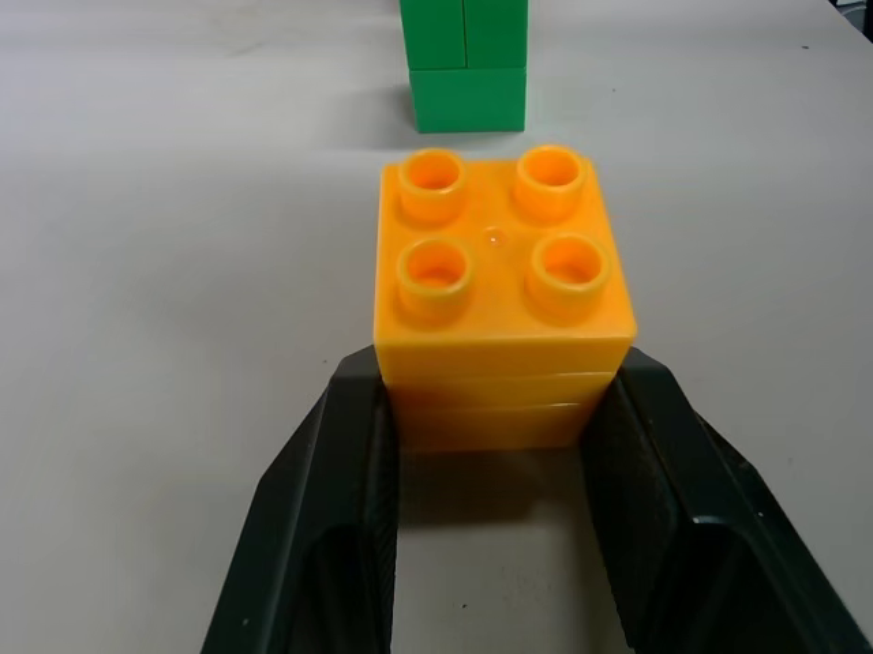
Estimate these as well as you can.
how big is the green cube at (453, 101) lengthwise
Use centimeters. Looks like 2.9 centimeters.
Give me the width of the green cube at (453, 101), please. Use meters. About 0.015 meters across.
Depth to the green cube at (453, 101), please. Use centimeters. 14.2 centimeters from the camera.
